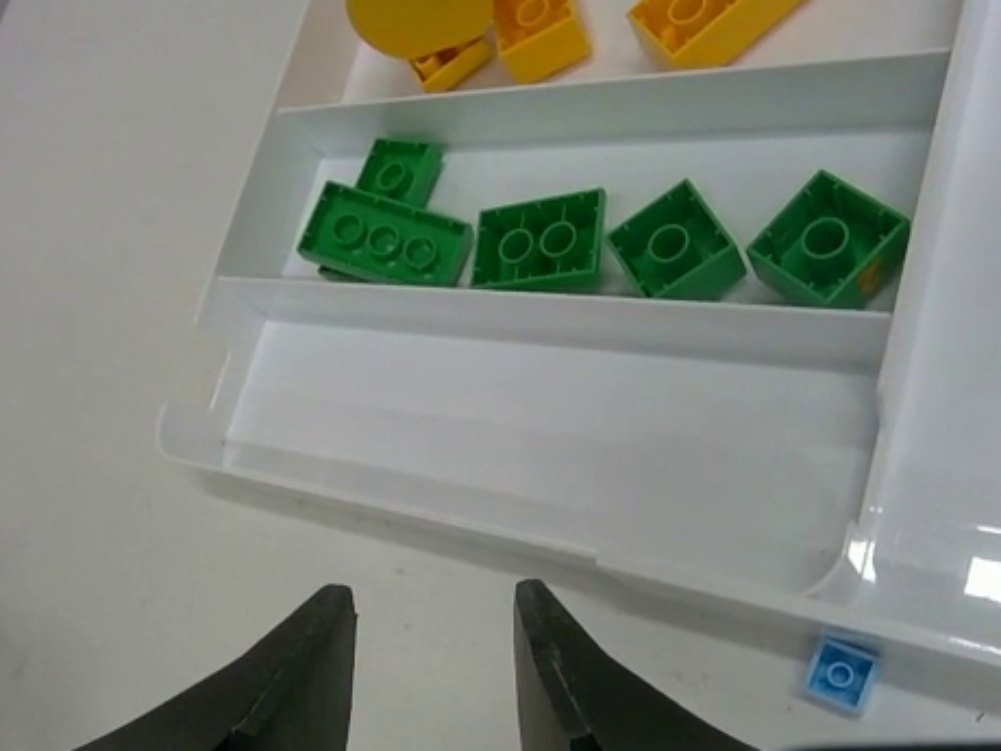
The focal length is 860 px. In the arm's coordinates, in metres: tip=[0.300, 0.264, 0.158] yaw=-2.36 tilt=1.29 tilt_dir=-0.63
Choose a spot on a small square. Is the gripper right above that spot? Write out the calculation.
Small square: pixel (843, 667)
Spot straight below the gripper: (659, 693)
Gap right in the image ≈ 0.053 m
Gap up in the image ≈ 0.002 m
Image right, in the arm's axes = (cos(yaw), sin(yaw)) = (cos(-2.36), sin(-2.36)) = (-0.710, -0.704)
Image up, in the arm's axes = (-sin(yaw), cos(yaw)) = (0.704, -0.710)
Move = gap right × image right + gap up × image up = 0.053 × (-0.710, -0.704) + 0.002 × (0.704, -0.710) = (-0.036, -0.039) m
New position = tip + move = (0.300, 0.264) + (-0.036, -0.039) = (0.264, 0.225) m
Length of the move = √((-0.036)² + (-0.039)²) = 0.053 m
Lined up (within 0.02 m)? 0.053 ≥ 0.02, so no
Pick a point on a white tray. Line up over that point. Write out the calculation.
White tray: pixel (921, 482)
Spot straight below the gripper: (659, 693)
Gap right in the image ≈ 0.080 m
Gap up in the image ≈ 0.051 m
Image right, in the arm's axes = (cos(yaw), sin(yaw)) = (cos(-2.36), sin(-2.36)) = (-0.710, -0.704)
Image up, in the arm's axes = (-sin(yaw), cos(yaw)) = (0.704, -0.710)
Move = gap right × image right + gap up × image up = 0.080 × (-0.710, -0.704) + 0.051 × (0.704, -0.710) = (-0.021, -0.093) m
New position = tip + move = (0.300, 0.264) + (-0.021, -0.093) = (0.279, 0.171) m
Length of the move = √((-0.021)² + (-0.093)²) = 0.095 m
Already lined up (within 0.02 m)? 0.095 ≥ 0.02, so no
